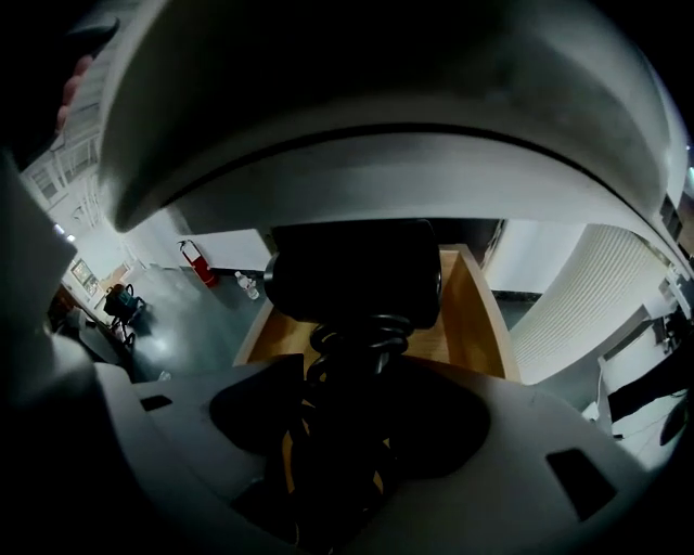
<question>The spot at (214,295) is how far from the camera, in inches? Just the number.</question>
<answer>45.6</answer>
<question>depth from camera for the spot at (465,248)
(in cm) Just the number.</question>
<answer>16.1</answer>
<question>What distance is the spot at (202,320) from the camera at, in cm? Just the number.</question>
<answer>104.2</answer>
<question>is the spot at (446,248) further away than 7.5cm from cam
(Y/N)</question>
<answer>Y.</answer>
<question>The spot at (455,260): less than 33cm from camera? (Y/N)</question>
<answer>Y.</answer>
